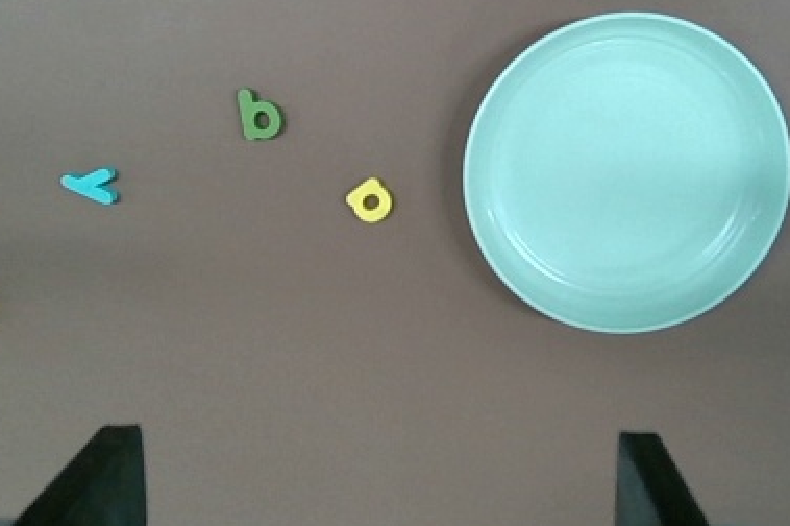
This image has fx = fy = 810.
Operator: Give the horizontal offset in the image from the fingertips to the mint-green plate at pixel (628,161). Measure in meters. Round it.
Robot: 0.13 m right
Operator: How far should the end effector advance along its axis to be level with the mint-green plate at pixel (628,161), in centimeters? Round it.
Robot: 35 cm
